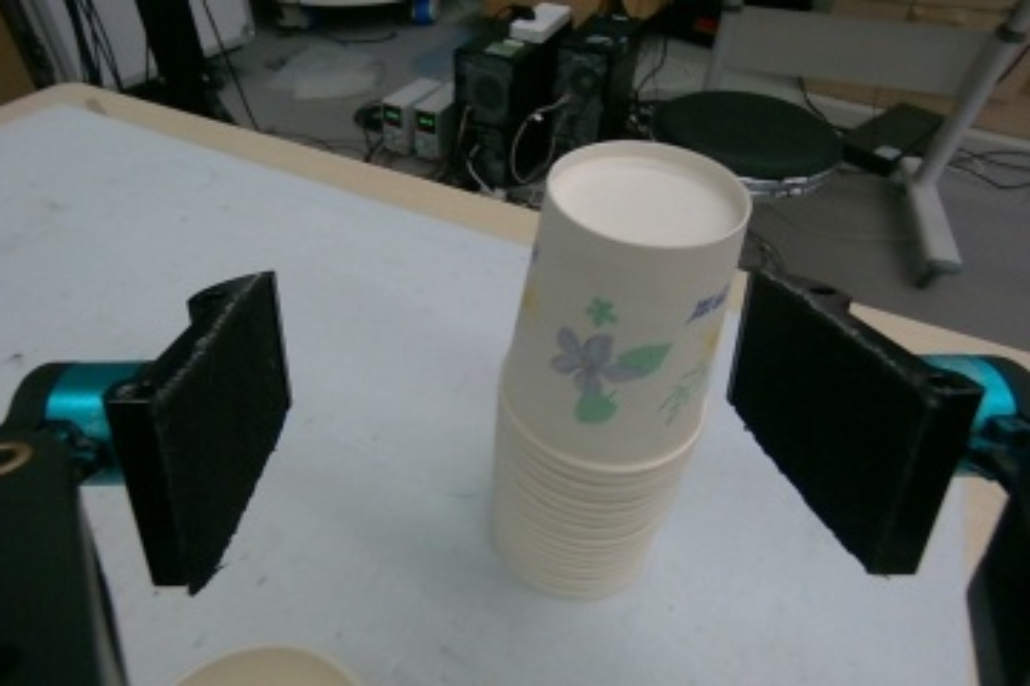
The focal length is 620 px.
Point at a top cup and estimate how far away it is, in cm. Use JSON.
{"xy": [648, 207], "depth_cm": 15.8}
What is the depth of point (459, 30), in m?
2.679
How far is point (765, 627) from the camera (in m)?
0.254
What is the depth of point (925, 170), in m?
1.587
